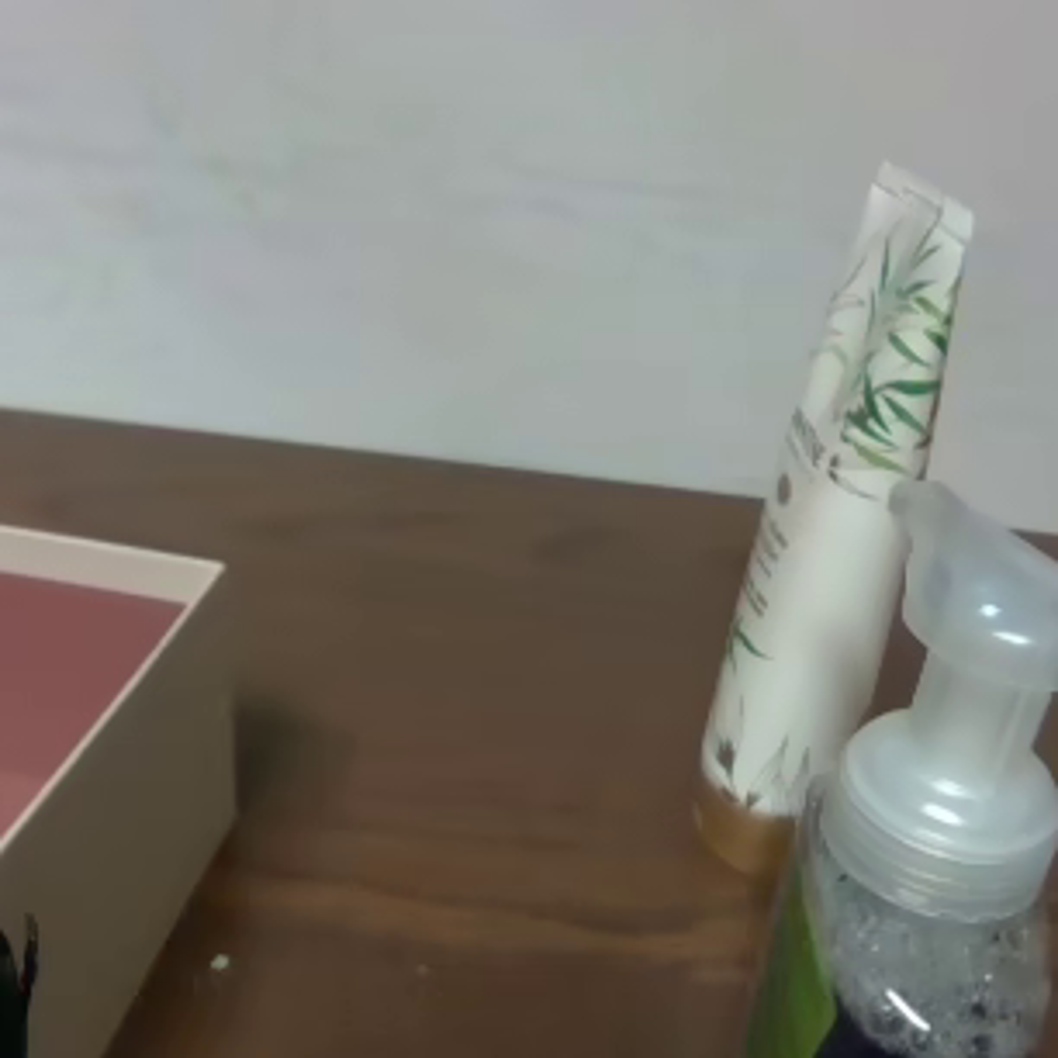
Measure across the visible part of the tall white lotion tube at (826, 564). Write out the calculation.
Real size: about 20.4 cm
Opposite edges: (745, 870), (927, 189)
Apparent size = sqrt((927 - 745)^2 + (870 - 189)^2) = 705 px
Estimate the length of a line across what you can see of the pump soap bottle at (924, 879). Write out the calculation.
Real size: about 4.5 cm
Opposite edges: (798, 848), (1042, 909)
Apparent size = sqrt((1042 - 798)^2 + (909 - 848)^2) = 252 px
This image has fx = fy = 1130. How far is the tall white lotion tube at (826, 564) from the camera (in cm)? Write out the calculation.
Depth = focal length * real size / apparent size = 1130 * 20.4 / 705 = 32.7 cm
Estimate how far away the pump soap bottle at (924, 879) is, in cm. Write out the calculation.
Depth = focal length * real size / apparent size = 1130 * 4.5 / 252 = 20.2 cm
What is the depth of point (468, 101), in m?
0.514
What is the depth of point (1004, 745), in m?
0.187
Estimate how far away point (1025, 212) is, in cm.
53.0
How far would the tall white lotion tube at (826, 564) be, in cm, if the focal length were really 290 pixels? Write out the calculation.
Depth = focal length * real size / apparent size = 290 * 20.4 / 705 = 8.4 cm
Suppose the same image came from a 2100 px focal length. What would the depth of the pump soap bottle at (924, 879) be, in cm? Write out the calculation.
Depth = focal length * real size / apparent size = 2100 * 4.5 / 252 = 37.5 cm
